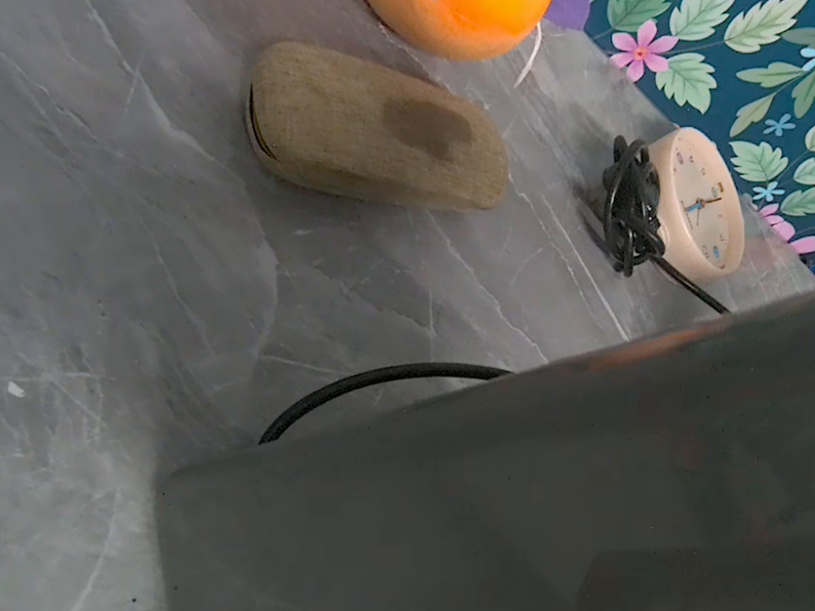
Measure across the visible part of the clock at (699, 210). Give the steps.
Actual size: about 12.8 cm
Opposite edges: (685, 128), (712, 279)
Size in pixels = sqrt((712 - 685)^2 + (279 - 128)^2) = 153 px
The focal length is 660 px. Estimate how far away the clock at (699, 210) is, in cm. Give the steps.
Distance from the camera = focal length * actual size / size in pixels = 660 * 12.8 / 153 = 55.2 cm
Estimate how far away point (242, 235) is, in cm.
30.2
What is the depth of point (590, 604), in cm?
9.9
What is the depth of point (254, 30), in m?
0.328
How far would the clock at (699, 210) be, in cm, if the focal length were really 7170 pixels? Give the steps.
Distance from the camera = focal length * actual size / size in pixels = 7170 * 12.8 / 153 = 599.8 cm
